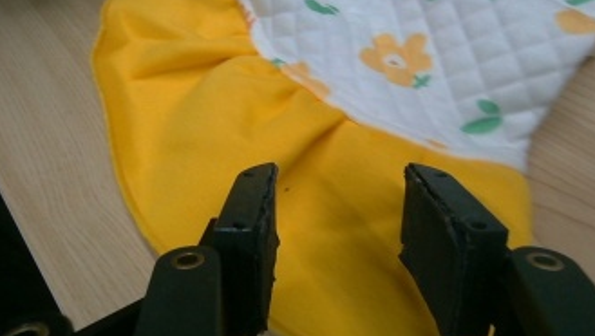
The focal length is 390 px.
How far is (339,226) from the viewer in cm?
11.0

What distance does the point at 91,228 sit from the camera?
13.7 centimetres

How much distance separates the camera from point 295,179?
0.123m

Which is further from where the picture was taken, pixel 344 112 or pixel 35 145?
pixel 35 145

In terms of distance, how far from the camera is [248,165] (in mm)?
120

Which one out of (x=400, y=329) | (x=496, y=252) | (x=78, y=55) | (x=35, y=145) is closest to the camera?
(x=496, y=252)

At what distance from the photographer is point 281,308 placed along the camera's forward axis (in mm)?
96

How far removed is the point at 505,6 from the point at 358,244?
112 mm

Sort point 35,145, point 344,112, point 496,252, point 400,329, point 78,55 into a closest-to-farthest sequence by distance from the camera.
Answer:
point 496,252 < point 400,329 < point 344,112 < point 35,145 < point 78,55

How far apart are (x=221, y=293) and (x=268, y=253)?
2.2 cm

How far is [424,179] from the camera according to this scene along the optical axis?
90 millimetres

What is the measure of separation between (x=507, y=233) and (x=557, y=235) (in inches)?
2.78

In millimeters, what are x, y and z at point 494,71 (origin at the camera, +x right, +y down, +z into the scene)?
(72, -36, 142)

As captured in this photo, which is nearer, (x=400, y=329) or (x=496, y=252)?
(x=496, y=252)

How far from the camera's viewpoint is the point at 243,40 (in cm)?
16.9

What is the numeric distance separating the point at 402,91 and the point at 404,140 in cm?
3.2

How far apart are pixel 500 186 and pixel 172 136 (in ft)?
0.355

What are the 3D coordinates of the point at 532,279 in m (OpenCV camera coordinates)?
(0.037, 0.018, 0.061)

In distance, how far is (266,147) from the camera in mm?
122

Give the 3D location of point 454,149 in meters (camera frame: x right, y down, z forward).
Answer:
(0.050, -0.006, 0.124)

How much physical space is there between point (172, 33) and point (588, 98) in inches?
6.78

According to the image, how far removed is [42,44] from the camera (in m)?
0.192

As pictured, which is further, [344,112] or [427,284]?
[344,112]
